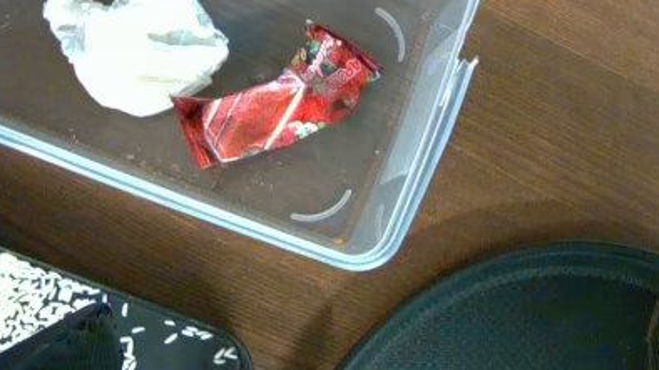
Could you work out how far sideways the hand has to go to line up with the red wrapper near column 276, row 102, in mm?
60 millimeters to the left.
Along the approach direction, how far is the red wrapper near column 276, row 102 past the fingertips, in mm?
Approximately 198 millimeters.
How far does the arm still need to advance before the fingertips are even with the tissue near column 137, row 41, in mm?
Approximately 213 millimeters.
My fingers vs the tissue near column 137, row 41: how far apart, left to right, in mm?
135 millimeters to the left.
